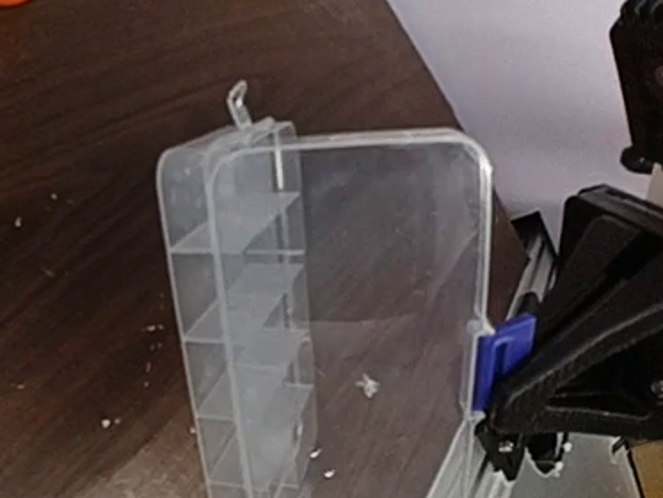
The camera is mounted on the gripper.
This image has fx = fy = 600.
(1) the depth at the surface at [71, 429]?
1. 44 cm
2. 21 cm
3. 90 cm
Solution: 2.
(2) Report the depth value at the surface at [607, 402].
1. 9 cm
2. 17 cm
Solution: 2.
(3) At what distance from the camera does the surface at [425, 312] appear?
1. 9 cm
2. 5 cm
3. 16 cm
4. 27 cm
Solution: 3.
(4) Find the depth of the surface at [210, 253].
1. 20 cm
2. 14 cm
Solution: 2.
(5) Camera-to-surface at [308, 449] range?
1. 9 cm
2. 17 cm
3. 30 cm
4. 53 cm
Solution: 2.
(6) Let me know the depth of the surface at [331, 468].
1. 17 cm
2. 9 cm
Solution: 1.
(7) What's the camera's distance to the surface at [633, 317]?
1. 16 cm
2. 10 cm
3. 24 cm
Solution: 1.
